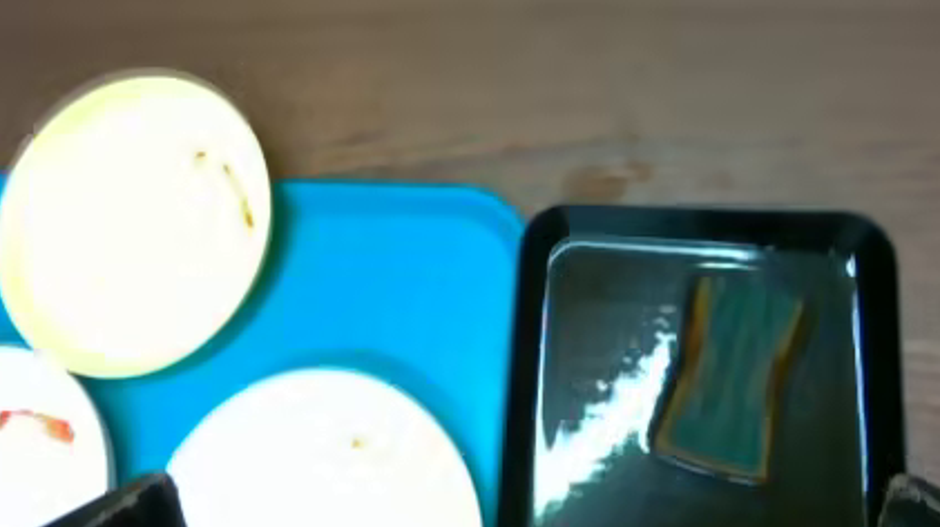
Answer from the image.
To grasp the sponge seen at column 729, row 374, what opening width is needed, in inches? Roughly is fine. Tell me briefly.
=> Probably around 2 inches.
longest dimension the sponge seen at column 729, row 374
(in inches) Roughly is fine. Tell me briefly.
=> Roughly 4 inches at its longest.
